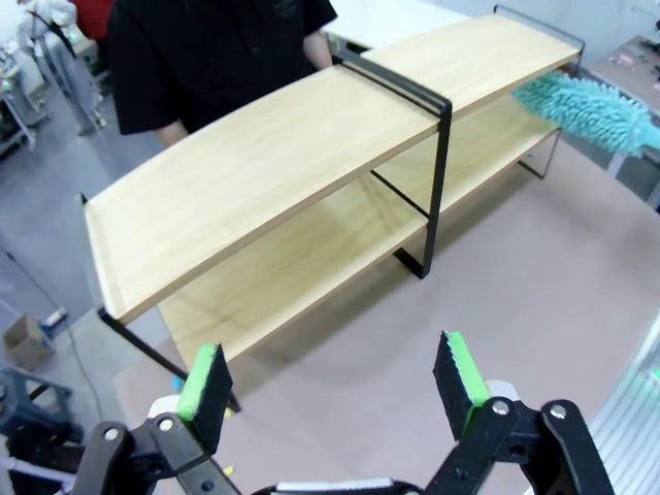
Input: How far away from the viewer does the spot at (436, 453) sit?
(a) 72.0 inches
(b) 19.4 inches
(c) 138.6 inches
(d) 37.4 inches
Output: b
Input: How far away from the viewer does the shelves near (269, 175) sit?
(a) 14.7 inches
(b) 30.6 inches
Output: a
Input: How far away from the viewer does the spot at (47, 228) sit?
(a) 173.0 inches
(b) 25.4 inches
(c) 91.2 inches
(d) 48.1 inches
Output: c
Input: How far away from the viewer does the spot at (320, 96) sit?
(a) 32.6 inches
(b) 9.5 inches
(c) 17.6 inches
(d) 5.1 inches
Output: c
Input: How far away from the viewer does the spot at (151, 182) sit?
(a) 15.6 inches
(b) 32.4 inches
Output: a
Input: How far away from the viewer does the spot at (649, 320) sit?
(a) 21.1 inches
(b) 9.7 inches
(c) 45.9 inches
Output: a
